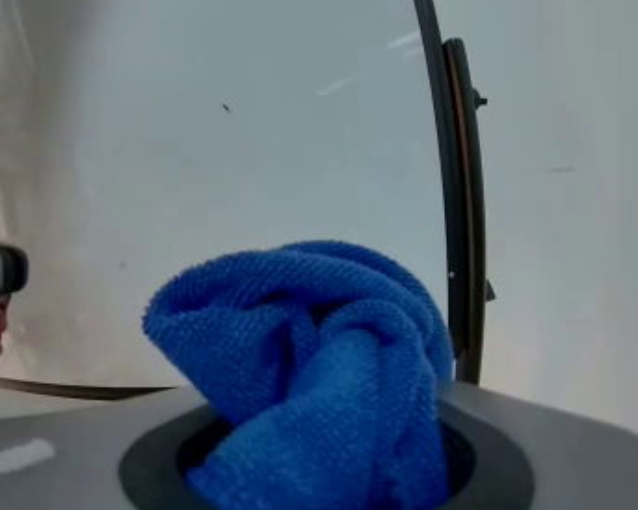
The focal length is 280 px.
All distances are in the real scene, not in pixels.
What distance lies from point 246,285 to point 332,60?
25.4cm

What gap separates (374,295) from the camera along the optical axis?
0.08 m

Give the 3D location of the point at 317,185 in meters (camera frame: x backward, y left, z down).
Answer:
(-0.262, 0.002, -0.066)

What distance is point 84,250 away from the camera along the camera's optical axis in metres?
0.26

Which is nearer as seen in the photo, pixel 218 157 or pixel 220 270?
pixel 220 270

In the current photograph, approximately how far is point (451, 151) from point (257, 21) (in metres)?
0.23

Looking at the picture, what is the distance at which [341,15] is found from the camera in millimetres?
220

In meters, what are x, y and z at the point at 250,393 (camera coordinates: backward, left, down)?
(-0.067, 0.017, 0.035)

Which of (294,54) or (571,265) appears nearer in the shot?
(294,54)

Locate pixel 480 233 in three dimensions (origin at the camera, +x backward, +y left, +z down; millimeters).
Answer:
(-265, -167, -20)

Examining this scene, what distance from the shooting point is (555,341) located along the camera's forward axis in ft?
1.44

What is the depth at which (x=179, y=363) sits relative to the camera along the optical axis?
2.47 inches

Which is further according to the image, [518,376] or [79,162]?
[518,376]

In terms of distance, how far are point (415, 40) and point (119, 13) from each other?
31.7 cm

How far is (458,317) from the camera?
29.3 centimetres

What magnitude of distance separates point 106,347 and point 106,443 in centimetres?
32.1

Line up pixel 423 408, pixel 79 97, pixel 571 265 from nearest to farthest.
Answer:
1. pixel 423 408
2. pixel 79 97
3. pixel 571 265

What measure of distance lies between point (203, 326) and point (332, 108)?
242 millimetres

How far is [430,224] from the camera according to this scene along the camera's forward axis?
27.8 centimetres

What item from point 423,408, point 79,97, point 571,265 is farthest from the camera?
point 571,265

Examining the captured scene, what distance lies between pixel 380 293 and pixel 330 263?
0.02m

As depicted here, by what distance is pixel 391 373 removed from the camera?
0.07m

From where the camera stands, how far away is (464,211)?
0.26 m
